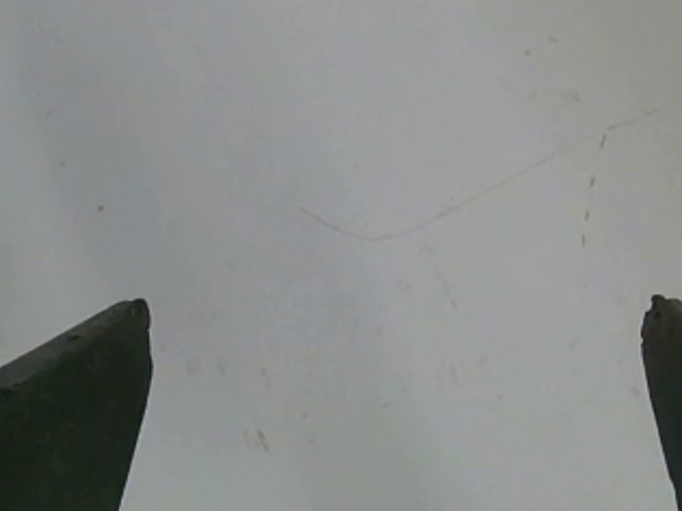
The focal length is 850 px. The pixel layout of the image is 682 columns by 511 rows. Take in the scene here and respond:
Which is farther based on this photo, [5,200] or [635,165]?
[5,200]

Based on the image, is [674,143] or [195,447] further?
[195,447]

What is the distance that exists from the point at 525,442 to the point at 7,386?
1.016 ft

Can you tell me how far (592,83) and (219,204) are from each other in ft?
0.582

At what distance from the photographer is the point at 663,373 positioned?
0.133 m

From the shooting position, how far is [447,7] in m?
0.376

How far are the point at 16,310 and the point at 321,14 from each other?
0.641ft

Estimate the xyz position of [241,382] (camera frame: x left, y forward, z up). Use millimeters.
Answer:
(44, 393, -56)

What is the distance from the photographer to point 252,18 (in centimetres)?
38.4

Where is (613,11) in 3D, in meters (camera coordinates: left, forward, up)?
(-0.123, 0.369, 0.111)

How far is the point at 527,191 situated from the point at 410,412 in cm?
11.3

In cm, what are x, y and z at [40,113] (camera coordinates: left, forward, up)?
(13.8, 39.6, 6.6)

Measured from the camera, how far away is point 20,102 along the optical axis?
1.302 feet

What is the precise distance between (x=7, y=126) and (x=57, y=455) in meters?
0.319

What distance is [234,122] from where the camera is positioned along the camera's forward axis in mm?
387

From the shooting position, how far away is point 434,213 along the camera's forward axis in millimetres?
380

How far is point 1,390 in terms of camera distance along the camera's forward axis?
104 millimetres

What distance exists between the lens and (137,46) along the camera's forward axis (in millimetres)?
390

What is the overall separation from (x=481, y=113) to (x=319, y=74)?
7.6 centimetres

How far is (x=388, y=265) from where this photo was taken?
0.383m
